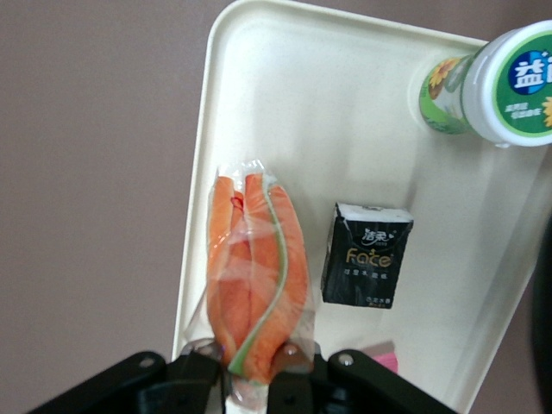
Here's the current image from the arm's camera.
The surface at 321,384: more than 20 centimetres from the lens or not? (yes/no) no
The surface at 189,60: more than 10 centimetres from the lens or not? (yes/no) yes
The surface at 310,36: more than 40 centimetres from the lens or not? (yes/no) no
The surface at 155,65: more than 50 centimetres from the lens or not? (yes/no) no
